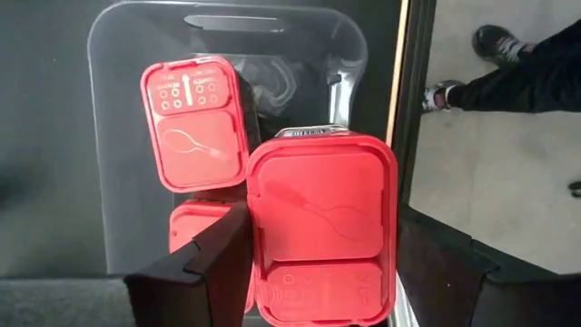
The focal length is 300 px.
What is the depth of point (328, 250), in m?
0.10
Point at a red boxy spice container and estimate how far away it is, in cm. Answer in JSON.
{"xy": [321, 176], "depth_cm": 9.3}
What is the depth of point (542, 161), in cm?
110.0
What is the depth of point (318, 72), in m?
0.23
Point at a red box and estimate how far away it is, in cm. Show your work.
Pixel: (191, 87)
Edges: (186, 60), (213, 188)
Size in the image = sqrt((213 - 186)^2 + (188 - 60)^2) = 131 px
Actual size: about 6.7 cm
Distance from the camera = focal length * actual size / size in the image = 300 * 6.7 / 131 = 15.3 cm
